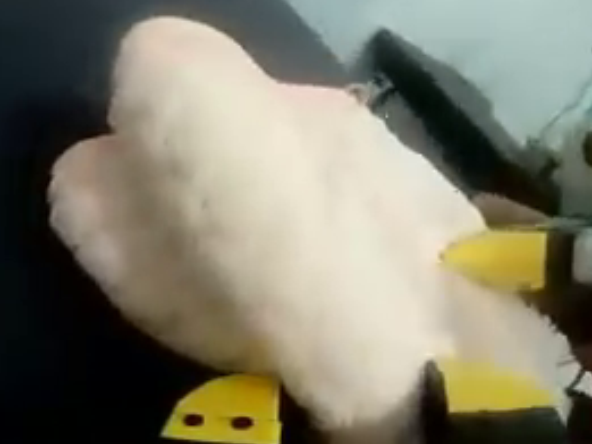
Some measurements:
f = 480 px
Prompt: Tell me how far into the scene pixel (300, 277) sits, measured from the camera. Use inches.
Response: 4.4 in

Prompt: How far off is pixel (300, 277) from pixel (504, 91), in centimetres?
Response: 213.5 cm

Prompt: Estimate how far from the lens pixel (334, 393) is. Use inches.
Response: 4.1 in

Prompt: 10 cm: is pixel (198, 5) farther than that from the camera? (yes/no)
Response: yes

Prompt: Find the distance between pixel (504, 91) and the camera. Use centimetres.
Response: 194.3 cm

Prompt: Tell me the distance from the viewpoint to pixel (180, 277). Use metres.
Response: 0.115 m

